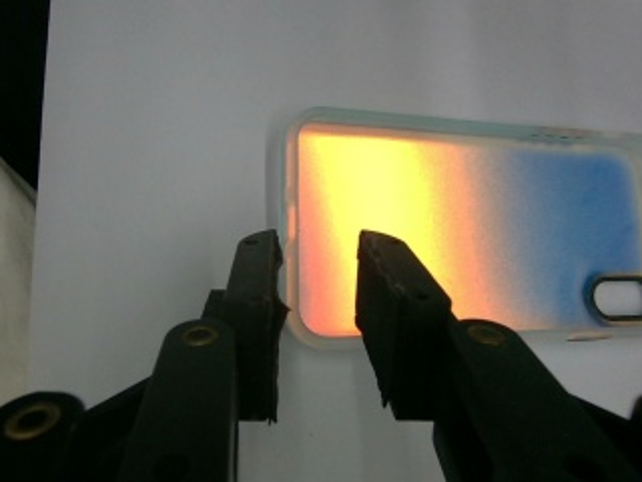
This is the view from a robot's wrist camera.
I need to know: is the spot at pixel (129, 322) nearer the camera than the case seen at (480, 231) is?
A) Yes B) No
A
